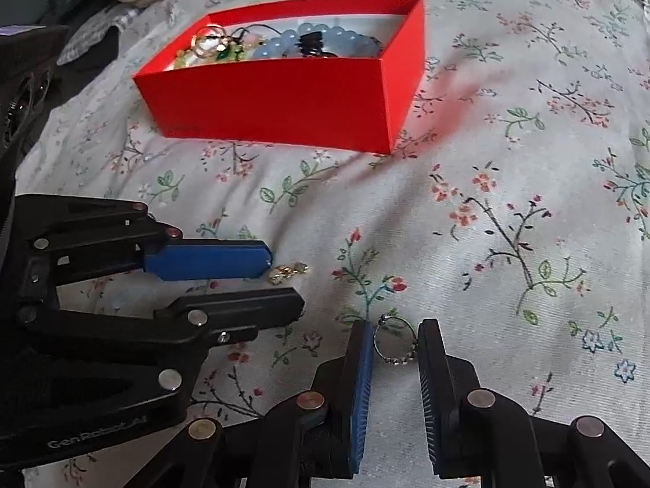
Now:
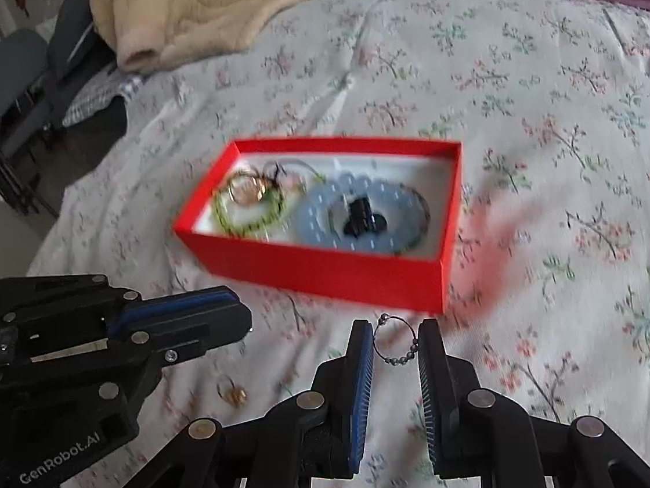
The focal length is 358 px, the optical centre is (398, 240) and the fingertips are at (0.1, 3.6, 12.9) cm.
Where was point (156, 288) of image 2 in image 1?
[110, 155]
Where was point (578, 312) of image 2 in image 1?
[549, 158]
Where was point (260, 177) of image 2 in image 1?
[225, 37]
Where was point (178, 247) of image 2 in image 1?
[138, 117]
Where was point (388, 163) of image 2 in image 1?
[350, 19]
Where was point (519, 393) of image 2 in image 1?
[475, 230]
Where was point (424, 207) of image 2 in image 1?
[379, 46]
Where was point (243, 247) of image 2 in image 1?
[191, 79]
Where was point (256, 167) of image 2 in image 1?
[223, 31]
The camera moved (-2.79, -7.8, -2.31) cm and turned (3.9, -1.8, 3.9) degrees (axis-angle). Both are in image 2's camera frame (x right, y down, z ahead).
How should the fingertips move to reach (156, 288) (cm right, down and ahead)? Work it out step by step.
Same point in image 1: (110, 155)
Lens distortion: too large to triangulate
Depth by eye ≈ 24.7 cm
Right of the camera ≈ -20.3 cm
Down from the camera ≈ 4.0 cm
Offset = (right, down, depth) - fingertips = (-20.3, 4.0, 24.7) - (0.1, 3.6, 12.9) = (-20.4, 0.4, 11.8) cm
Would closing now pinch that exact spot? no
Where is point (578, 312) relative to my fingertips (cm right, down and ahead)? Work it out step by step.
Same point in image 1: (549, 158)
Lens distortion: too large to triangulate
Depth by eye ≈ 19.1 cm
Right of the camera ≈ 10.7 cm
Down from the camera ≈ 4.3 cm
Offset = (right, down, depth) - fingertips = (10.7, 4.3, 19.1) - (0.1, 3.6, 12.9) = (10.6, 0.7, 6.2) cm
Would closing now pinch that exact spot? no
